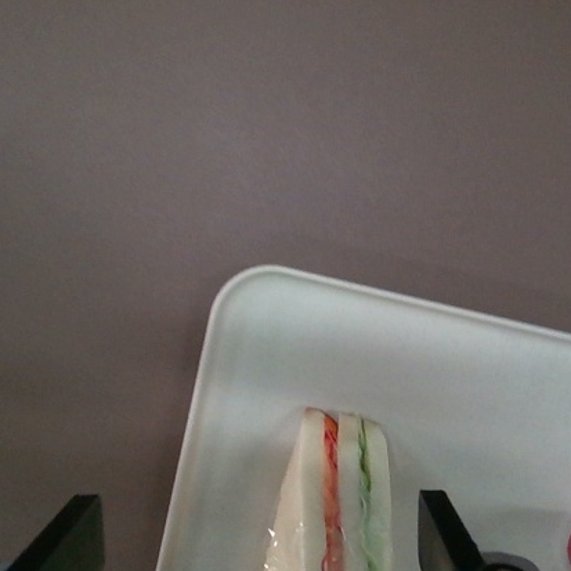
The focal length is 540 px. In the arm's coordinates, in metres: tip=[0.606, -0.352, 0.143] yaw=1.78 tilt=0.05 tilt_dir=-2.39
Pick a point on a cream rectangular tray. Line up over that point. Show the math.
Cream rectangular tray: pixel (267, 324)
Spot straight below the gripper: (281, 367)
Error right in the image ≈ -0.007 m
Error up in the image ≈ 0.025 m
Image right, in the arm's axes = (cos(yaw), sin(yaw)) = (cos(1.78), sin(1.78)) = (-0.208, 0.978)
Image up, in the arm's axes = (-sin(yaw), cos(yaw)) = (-0.978, -0.208)
Move = error right × image right + error up × image up = -0.007 × (-0.208, 0.978) + 0.025 × (-0.978, -0.208) = (-0.023, -0.012) m
Goal = tip + move = (0.606, -0.352) + (-0.023, -0.012) = (0.583, -0.364) m
Length of the move = √((-0.023)² + (-0.012)²) = 0.026 m
Lined up before the move (within 0.02 m)? 0.026 ≥ 0.02, so no
